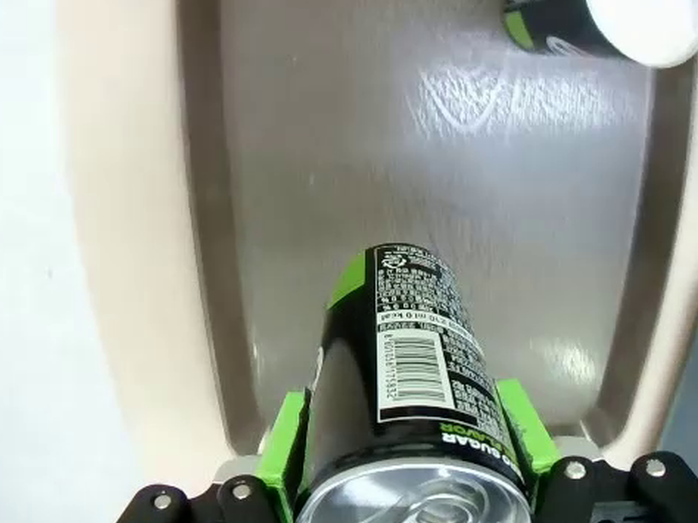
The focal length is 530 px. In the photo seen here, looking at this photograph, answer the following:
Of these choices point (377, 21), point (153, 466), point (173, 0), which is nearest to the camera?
point (173, 0)

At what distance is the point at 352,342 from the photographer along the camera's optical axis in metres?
0.132

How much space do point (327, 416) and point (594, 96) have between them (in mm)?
252

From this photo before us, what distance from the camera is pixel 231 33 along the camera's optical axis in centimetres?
26.7

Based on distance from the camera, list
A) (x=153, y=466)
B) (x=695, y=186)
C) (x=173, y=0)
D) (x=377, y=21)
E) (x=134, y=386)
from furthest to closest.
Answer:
(x=153, y=466) > (x=134, y=386) > (x=695, y=186) > (x=377, y=21) > (x=173, y=0)

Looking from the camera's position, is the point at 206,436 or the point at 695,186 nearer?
the point at 695,186

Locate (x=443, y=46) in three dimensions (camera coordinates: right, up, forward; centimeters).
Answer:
(5.0, 11.5, 26.7)

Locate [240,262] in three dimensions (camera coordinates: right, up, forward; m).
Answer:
(-0.066, -0.001, 0.322)

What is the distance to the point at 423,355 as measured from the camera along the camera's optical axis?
0.389ft

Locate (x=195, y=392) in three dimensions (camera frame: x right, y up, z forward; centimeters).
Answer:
(-11.2, -9.5, 36.9)

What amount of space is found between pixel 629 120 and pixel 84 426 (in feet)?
1.509

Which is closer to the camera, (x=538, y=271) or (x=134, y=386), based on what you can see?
(x=538, y=271)

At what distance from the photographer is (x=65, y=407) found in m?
0.386

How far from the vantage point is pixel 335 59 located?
0.893ft

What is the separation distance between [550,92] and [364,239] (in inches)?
5.42

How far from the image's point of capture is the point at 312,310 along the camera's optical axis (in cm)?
33.4

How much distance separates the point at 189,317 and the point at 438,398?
0.269m

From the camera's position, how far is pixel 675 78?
10.21 inches

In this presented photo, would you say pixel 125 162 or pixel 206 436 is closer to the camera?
pixel 125 162

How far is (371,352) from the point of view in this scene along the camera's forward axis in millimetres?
123

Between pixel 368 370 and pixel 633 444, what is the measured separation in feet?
1.240

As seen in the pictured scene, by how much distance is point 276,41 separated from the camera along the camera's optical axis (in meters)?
0.269

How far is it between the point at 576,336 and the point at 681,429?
0.529 ft
